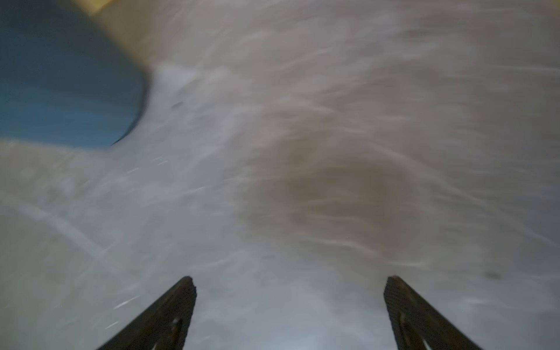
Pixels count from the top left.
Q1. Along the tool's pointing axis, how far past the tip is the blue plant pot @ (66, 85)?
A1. 8.3 centimetres

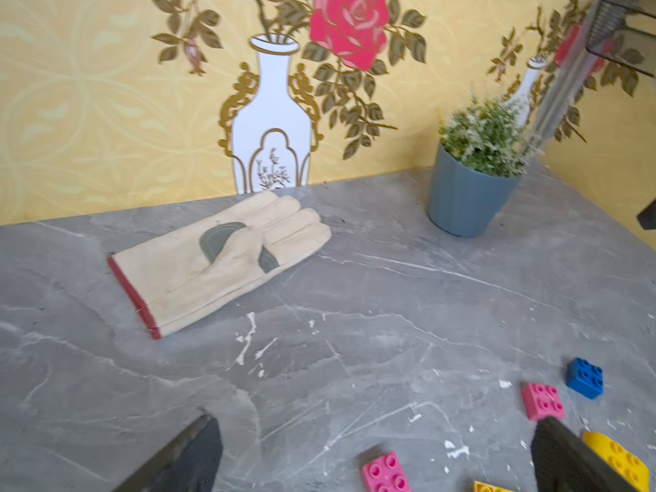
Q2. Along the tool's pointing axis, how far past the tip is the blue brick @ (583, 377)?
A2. 20.6 centimetres

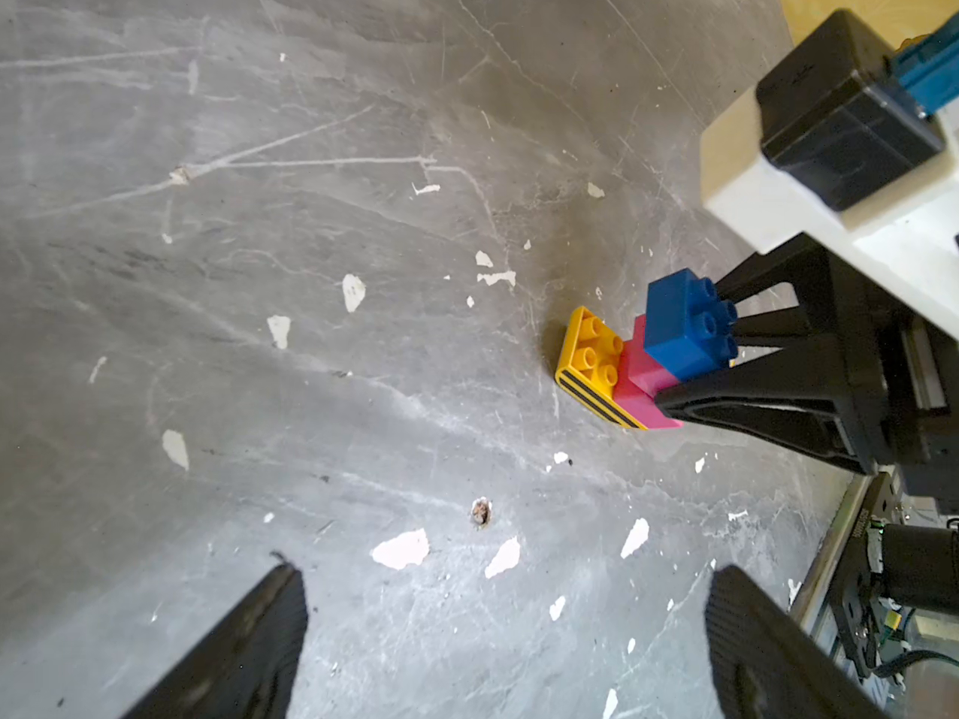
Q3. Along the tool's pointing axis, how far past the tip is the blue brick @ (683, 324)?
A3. 10.6 centimetres

